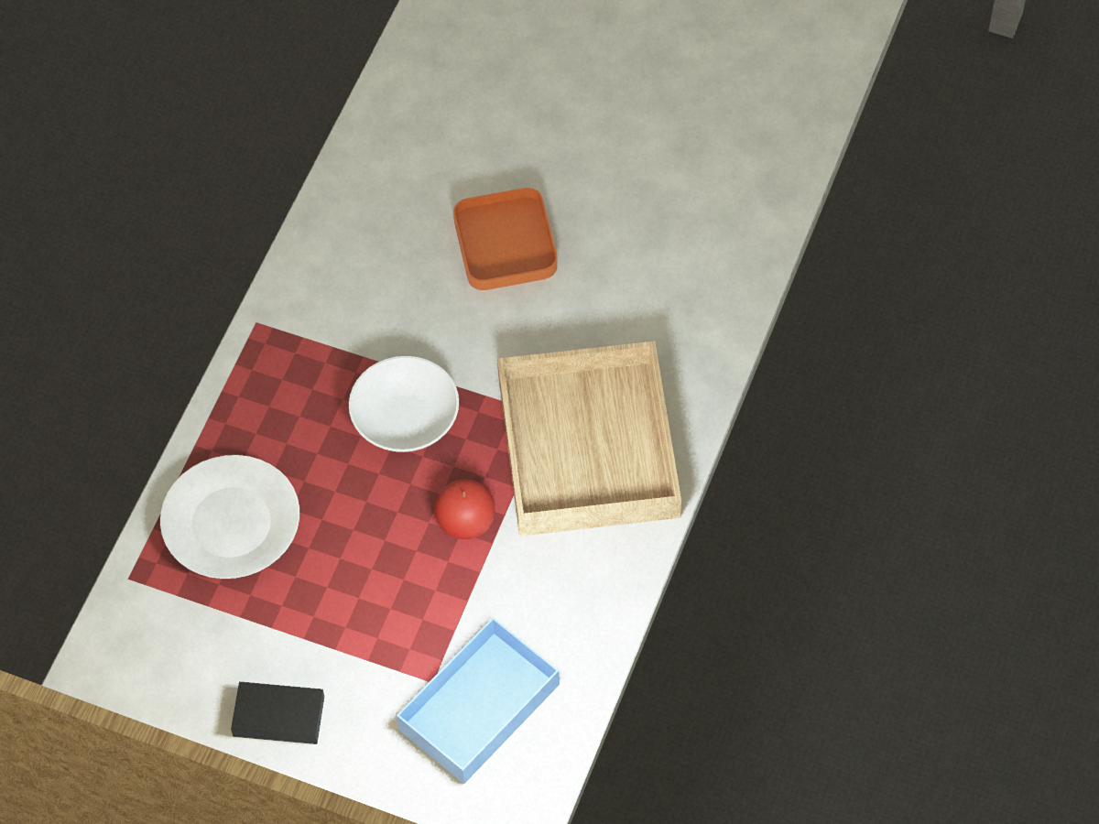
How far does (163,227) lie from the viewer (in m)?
4.893

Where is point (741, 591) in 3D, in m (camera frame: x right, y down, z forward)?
(0.313, 0.294, 4.525)

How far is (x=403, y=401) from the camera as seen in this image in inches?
146.55

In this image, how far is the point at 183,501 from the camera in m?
3.642

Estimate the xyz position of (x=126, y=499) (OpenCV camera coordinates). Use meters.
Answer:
(-0.705, 0.146, 4.624)

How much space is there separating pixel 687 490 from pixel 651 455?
6.9 centimetres

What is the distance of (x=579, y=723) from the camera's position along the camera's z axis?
349.2cm

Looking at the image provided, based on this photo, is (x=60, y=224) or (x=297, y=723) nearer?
(x=297, y=723)

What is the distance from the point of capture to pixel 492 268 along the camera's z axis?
3.827 meters

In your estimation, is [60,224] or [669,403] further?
[60,224]

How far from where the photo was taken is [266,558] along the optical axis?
11.795 feet

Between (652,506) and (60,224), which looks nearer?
(652,506)

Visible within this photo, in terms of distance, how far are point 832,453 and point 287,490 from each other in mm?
1301

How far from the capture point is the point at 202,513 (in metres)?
3.642

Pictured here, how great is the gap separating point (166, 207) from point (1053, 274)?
5.131 ft

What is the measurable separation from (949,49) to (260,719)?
219.7cm

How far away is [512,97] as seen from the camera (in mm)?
3975
